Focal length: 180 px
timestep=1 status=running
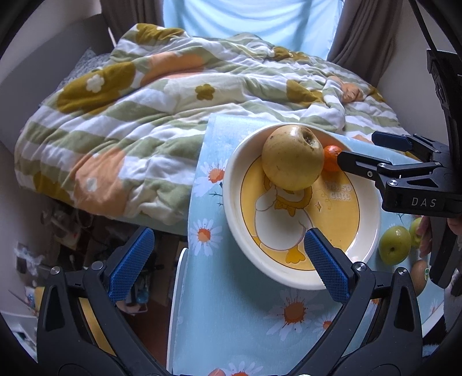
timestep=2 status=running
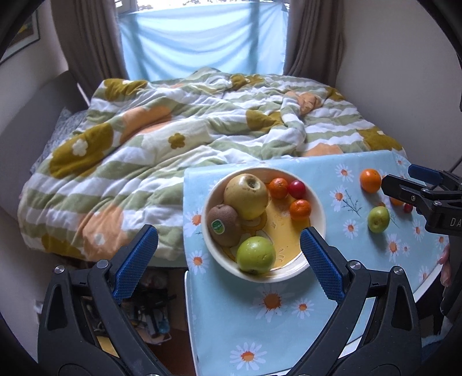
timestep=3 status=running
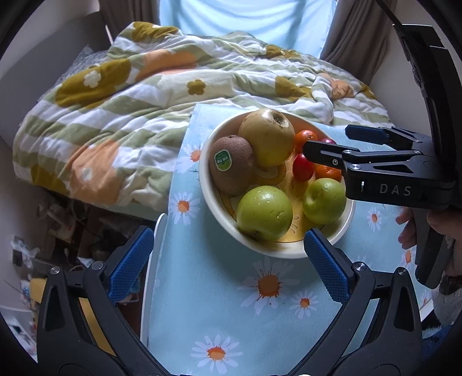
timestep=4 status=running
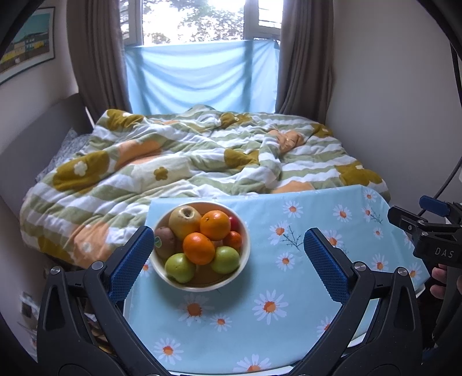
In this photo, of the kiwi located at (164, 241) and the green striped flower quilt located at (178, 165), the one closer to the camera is the kiwi.
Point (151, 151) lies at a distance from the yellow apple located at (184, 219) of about 26 in.
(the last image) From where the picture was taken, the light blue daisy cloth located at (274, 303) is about 10 in away.
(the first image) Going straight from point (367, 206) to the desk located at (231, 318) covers 8 in.
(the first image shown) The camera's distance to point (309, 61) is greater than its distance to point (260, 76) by 7 in.
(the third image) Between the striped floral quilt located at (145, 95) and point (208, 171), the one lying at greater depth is the striped floral quilt located at (145, 95).
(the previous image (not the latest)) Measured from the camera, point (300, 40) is 41 in away.
